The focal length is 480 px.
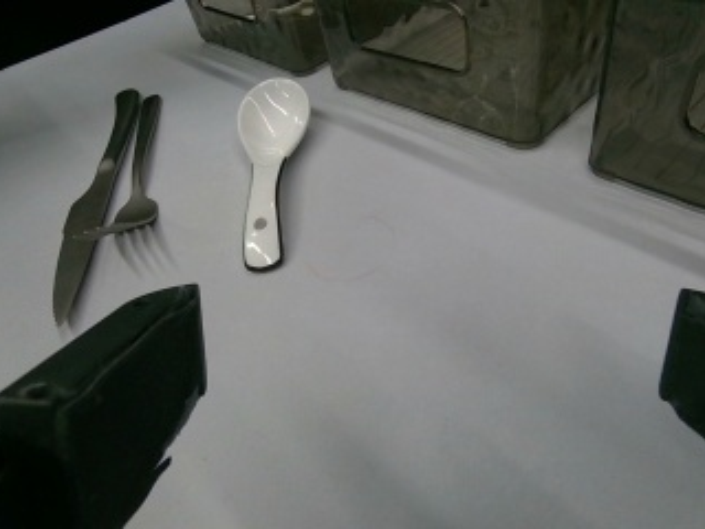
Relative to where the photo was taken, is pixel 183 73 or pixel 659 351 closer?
pixel 659 351

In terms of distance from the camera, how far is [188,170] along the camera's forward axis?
0.916 ft

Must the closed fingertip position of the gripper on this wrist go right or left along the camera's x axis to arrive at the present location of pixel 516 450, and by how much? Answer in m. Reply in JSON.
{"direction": "right", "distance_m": 0.030}

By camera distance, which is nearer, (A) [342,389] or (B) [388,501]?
(B) [388,501]

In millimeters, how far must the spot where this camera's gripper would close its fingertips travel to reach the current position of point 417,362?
55

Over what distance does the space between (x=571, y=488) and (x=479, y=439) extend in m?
0.027

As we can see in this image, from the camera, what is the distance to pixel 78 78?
42.5cm

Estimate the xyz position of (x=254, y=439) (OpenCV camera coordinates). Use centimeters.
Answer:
(-3.1, 5.6, 15.5)

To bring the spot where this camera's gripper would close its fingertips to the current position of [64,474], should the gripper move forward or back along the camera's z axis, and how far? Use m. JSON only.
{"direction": "back", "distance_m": 0.054}

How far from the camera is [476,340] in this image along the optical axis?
15.9 centimetres

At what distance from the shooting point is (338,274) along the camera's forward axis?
0.196 metres

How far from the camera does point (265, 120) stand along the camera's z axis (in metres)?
0.270

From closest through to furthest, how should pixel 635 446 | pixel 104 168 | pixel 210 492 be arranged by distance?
pixel 635 446
pixel 210 492
pixel 104 168

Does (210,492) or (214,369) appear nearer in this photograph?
(210,492)

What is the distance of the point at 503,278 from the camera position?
0.573 feet

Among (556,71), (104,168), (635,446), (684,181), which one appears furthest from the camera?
(104,168)

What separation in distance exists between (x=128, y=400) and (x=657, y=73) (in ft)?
0.622

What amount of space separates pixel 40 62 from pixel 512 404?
537 mm

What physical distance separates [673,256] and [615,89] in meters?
0.068

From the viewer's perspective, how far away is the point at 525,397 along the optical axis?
142 millimetres

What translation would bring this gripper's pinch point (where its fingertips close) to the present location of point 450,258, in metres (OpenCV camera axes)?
(0.023, -0.009, 0.076)

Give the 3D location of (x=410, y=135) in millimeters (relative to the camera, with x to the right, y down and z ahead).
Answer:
(31, -68, 253)

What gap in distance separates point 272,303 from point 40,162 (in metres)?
0.237

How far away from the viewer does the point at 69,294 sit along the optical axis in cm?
22.4

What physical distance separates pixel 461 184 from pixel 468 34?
6.6cm

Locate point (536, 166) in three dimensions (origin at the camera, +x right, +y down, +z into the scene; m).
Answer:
(0.084, -0.045, 0.213)

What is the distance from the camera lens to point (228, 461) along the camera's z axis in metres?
0.151
